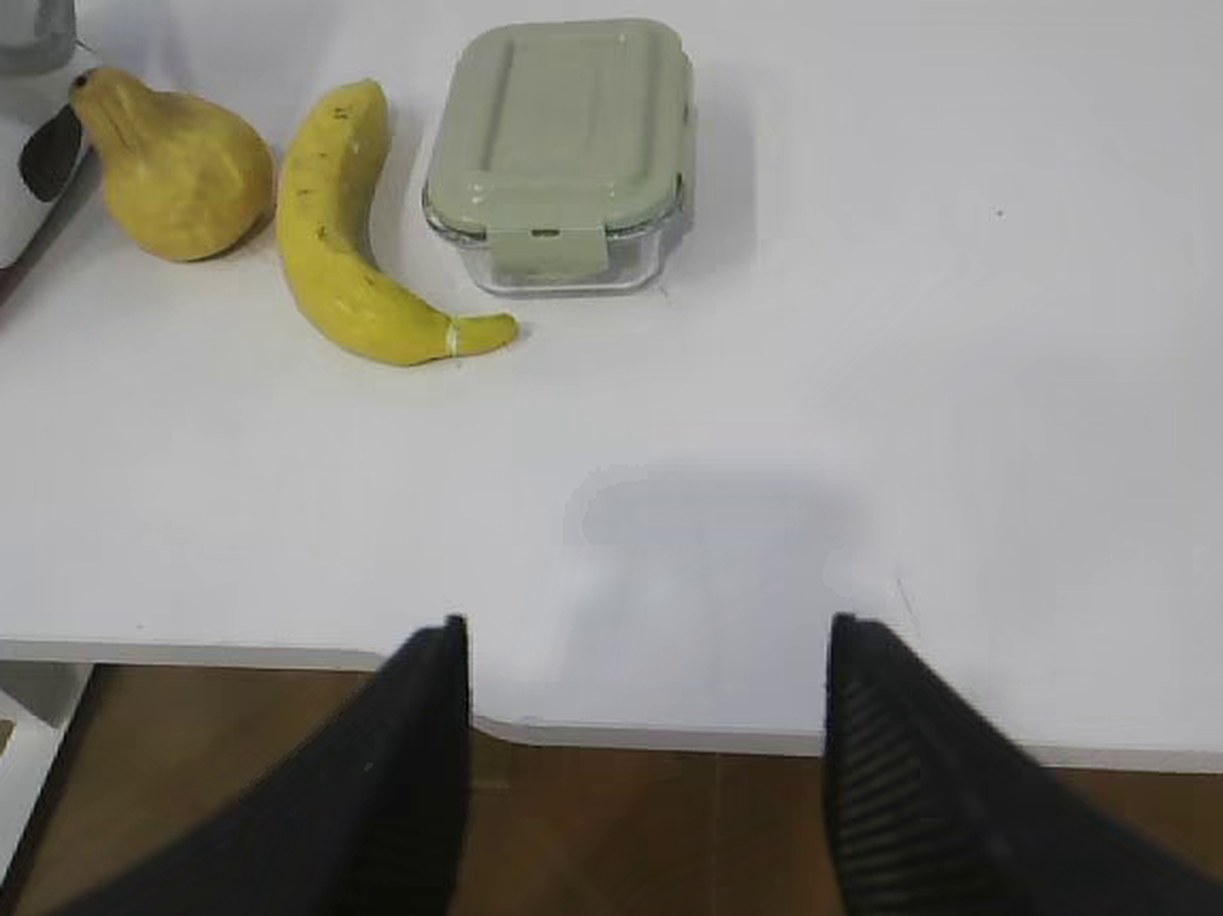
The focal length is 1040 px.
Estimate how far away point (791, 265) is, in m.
0.46
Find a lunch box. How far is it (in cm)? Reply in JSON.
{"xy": [565, 156], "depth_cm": 41.8}
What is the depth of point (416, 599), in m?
0.37
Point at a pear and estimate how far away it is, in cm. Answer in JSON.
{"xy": [169, 169], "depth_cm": 44.5}
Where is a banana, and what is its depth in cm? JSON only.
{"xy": [352, 256], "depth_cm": 43.0}
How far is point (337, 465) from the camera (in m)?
0.41
